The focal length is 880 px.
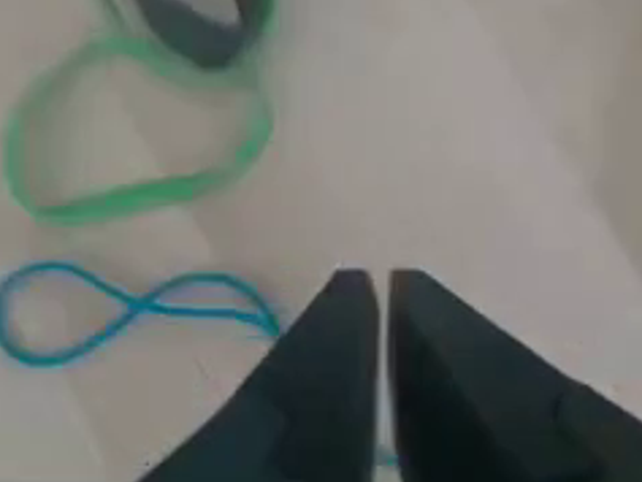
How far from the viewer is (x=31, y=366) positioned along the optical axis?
22.6cm

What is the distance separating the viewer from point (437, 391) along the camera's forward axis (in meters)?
0.075

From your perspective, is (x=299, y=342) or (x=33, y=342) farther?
(x=33, y=342)

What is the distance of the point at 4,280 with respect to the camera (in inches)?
8.82

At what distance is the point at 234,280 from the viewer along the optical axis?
230 mm

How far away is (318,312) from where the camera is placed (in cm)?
9.2

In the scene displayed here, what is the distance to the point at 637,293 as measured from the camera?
24.1 cm

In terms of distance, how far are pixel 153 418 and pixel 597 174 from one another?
0.437ft

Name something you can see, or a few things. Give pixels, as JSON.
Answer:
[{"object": "blue band", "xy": [134, 315]}]

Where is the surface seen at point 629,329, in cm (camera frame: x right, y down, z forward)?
(8.2, 2.3, 24.2)

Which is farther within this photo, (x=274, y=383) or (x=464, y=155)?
(x=464, y=155)

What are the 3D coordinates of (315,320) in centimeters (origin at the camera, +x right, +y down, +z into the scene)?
(-0.1, 0.8, 8.8)

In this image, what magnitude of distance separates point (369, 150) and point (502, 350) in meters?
0.154

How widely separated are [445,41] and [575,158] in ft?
0.153

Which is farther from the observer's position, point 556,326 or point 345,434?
point 556,326

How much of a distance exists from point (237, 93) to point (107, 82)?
34 millimetres

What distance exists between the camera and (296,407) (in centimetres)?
6.9

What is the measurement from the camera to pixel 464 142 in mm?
235
